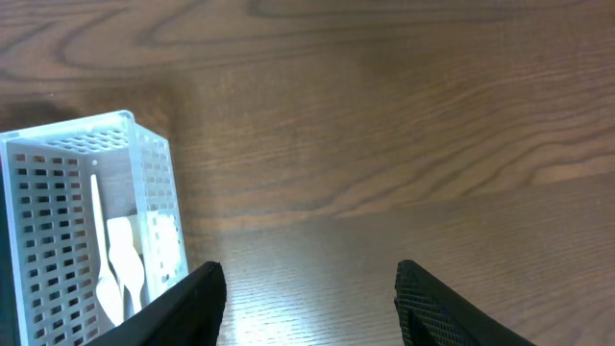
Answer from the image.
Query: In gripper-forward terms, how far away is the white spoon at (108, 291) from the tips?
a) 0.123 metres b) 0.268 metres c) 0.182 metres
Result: c
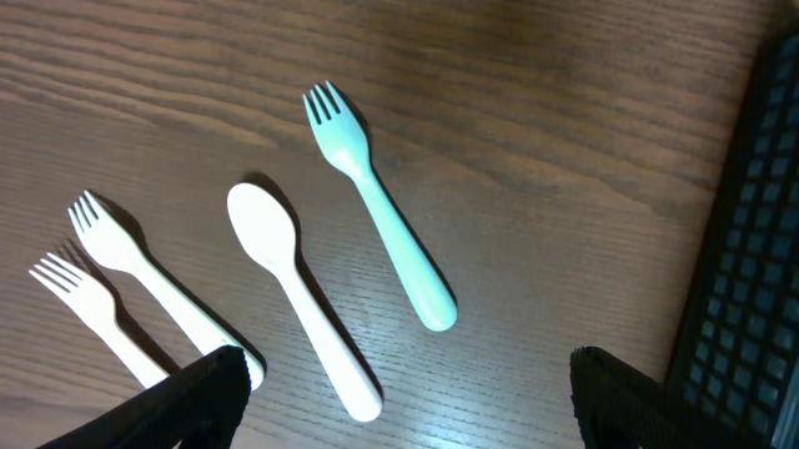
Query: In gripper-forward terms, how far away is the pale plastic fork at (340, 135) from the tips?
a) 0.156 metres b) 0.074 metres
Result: a
